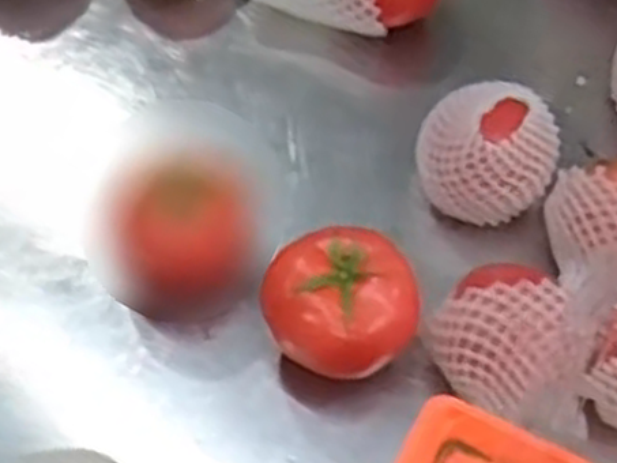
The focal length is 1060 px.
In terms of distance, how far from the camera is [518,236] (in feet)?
2.24

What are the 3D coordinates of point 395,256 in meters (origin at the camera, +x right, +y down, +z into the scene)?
(0.048, 0.014, 0.587)

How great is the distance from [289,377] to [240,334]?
4.2 centimetres

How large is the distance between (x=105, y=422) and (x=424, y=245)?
0.746 feet

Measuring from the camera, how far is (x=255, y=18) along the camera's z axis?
0.77m

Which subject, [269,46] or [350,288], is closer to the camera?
[350,288]

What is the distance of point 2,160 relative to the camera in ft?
2.29

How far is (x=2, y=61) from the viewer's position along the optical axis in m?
0.75

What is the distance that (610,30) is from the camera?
0.77 metres

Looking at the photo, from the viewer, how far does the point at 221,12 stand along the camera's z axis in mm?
778

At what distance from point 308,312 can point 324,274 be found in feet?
0.07

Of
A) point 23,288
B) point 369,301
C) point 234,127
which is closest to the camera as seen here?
point 369,301

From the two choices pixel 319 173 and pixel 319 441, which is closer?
pixel 319 441

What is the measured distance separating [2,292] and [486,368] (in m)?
0.29

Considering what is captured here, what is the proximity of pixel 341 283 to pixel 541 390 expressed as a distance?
124 mm

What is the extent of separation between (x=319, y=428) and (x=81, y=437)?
13.3cm

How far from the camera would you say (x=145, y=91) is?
734mm

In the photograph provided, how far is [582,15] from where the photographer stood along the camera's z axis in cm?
77.6

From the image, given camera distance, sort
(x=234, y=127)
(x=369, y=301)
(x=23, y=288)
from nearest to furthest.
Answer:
(x=369, y=301) → (x=23, y=288) → (x=234, y=127)

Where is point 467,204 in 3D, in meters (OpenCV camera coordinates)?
(0.099, -0.017, 0.655)

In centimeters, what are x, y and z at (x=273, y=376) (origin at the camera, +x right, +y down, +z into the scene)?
(-2.1, 8.5, 62.1)

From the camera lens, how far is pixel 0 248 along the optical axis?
66.1cm

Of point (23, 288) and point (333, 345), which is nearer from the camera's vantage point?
point (333, 345)
